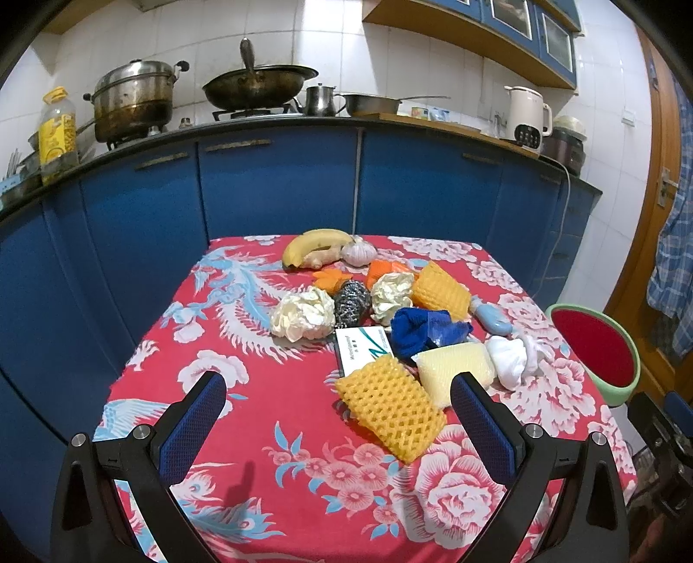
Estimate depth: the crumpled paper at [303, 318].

Close to 25.5 cm.

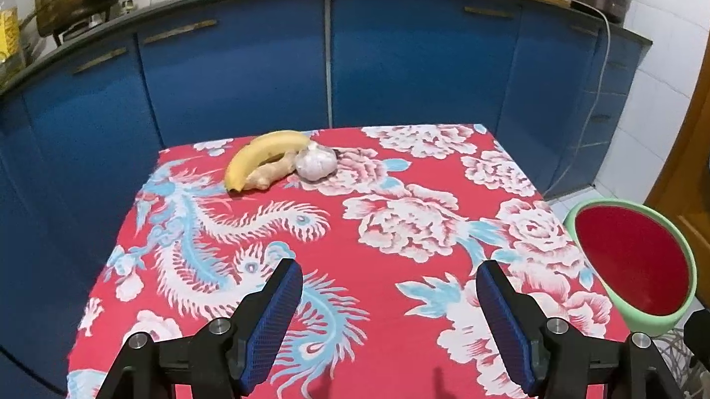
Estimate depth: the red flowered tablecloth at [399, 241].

Close to 31.2 cm.

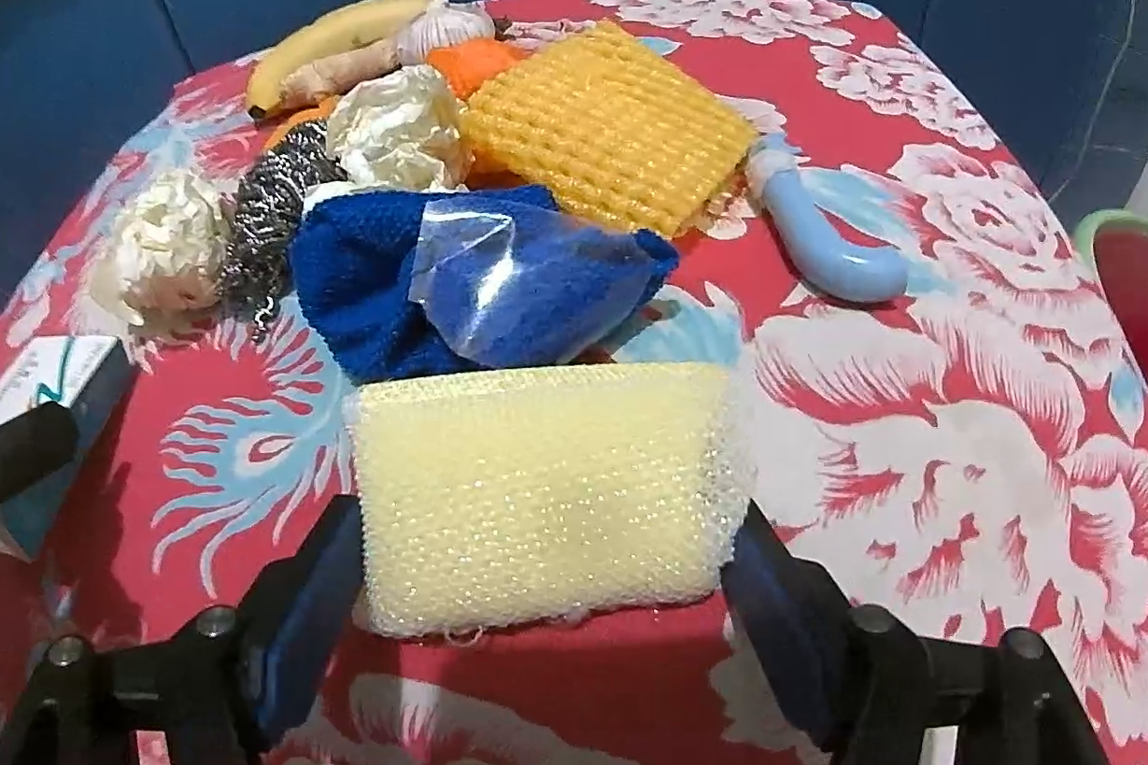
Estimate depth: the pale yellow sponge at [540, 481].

Close to 11.0 cm.

